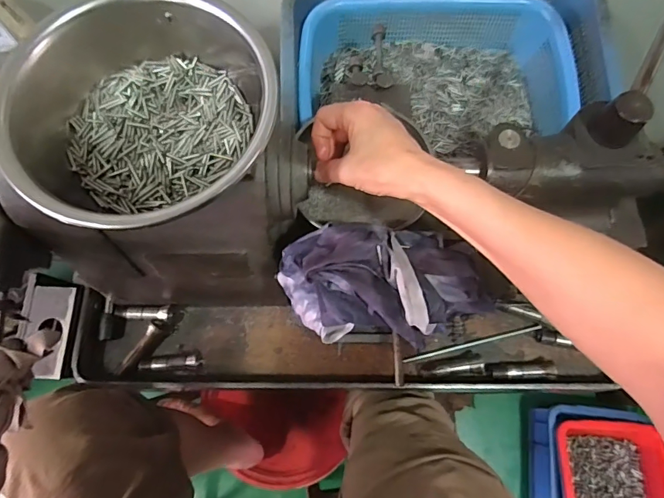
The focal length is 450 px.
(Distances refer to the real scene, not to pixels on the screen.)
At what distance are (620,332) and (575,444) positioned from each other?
3.373 feet

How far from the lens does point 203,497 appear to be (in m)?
1.158

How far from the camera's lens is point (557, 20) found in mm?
571

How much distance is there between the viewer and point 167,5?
13.09 inches

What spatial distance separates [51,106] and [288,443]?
2.338 ft

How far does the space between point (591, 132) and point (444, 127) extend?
9.40 inches

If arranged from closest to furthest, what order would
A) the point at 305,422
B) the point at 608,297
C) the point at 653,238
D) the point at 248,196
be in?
the point at 608,297, the point at 248,196, the point at 305,422, the point at 653,238

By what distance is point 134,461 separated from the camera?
441 mm

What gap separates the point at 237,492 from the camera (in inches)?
45.09

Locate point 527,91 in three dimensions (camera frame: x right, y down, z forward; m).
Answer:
(0.282, -0.227, 0.646)

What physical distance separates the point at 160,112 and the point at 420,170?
202 millimetres

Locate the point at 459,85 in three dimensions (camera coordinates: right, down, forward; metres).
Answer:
(0.179, -0.231, 0.631)

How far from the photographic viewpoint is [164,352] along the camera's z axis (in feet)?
1.921

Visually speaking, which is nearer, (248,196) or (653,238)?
(248,196)

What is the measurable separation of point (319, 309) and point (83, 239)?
22.1 cm

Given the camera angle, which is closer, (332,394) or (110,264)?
(110,264)

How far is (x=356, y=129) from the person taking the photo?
0.348 m

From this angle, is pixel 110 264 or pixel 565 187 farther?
pixel 110 264

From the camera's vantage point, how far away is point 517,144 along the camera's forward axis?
1.245ft

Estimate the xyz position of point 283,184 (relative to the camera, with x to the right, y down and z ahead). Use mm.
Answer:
(-40, -53, 366)

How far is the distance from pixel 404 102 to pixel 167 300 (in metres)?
0.382

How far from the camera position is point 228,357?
58.0 centimetres

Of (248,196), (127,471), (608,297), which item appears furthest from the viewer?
(127,471)
